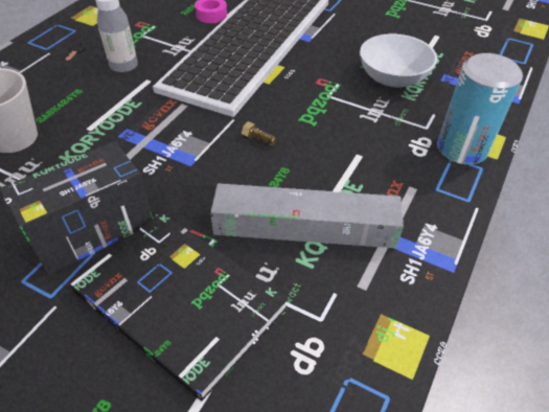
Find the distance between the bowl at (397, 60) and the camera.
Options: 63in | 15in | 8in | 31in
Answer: 31in
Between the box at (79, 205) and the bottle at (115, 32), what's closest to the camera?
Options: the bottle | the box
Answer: the box
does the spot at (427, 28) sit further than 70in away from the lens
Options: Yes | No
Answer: No
